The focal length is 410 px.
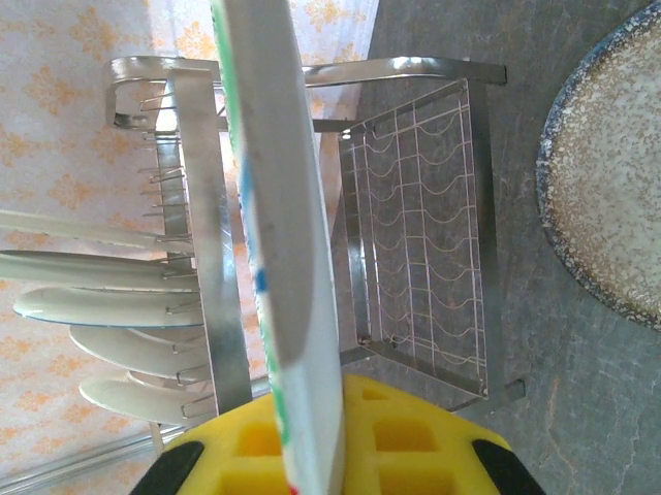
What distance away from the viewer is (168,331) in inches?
14.08

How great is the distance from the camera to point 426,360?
2.013 feet

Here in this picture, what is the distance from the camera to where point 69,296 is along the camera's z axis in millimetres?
331

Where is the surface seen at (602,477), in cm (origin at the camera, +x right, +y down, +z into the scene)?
(28.5, 24.9, 42.5)

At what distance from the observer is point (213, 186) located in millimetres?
320

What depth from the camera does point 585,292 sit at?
41.6cm

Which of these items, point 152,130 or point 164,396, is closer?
point 164,396

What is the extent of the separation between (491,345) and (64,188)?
61.6cm

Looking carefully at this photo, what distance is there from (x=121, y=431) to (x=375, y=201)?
0.779 m

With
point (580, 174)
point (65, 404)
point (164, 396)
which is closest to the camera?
point (164, 396)

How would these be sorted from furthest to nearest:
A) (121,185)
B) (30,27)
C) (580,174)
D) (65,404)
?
(65,404) > (121,185) > (30,27) > (580,174)

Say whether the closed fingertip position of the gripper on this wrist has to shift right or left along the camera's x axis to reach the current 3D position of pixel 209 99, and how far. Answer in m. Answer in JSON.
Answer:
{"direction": "left", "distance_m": 0.100}

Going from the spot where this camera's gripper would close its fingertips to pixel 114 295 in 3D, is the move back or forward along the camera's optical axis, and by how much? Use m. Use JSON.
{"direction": "forward", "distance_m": 0.233}

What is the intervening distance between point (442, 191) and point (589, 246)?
0.191 metres

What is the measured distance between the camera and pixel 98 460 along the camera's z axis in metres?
0.877

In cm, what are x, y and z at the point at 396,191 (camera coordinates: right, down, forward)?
(9.3, -8.0, 61.3)

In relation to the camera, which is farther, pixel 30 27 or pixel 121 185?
pixel 121 185

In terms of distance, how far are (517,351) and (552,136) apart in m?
0.259

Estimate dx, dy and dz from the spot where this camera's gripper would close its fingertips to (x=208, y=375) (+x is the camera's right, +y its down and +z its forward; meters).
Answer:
(-0.111, 0.080, 0.258)

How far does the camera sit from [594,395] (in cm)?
42.2

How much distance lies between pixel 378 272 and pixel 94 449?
2.490 feet

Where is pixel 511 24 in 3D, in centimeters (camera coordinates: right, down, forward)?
(19.9, -24.7, 44.8)

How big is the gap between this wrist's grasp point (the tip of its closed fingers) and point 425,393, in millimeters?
628

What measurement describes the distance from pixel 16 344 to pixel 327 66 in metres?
0.691

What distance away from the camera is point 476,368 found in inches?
20.65

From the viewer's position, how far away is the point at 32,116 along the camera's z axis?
515 mm

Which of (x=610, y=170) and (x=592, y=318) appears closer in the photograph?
(x=610, y=170)
